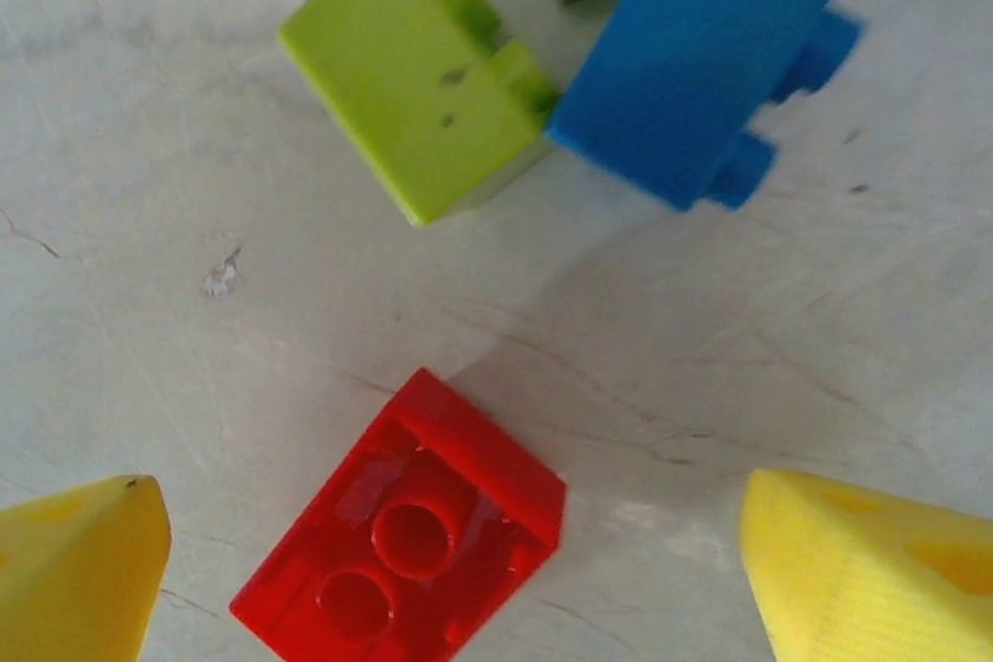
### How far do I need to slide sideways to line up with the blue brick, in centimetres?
Right by 2.9 cm

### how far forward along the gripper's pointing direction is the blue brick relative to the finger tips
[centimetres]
0.8 cm

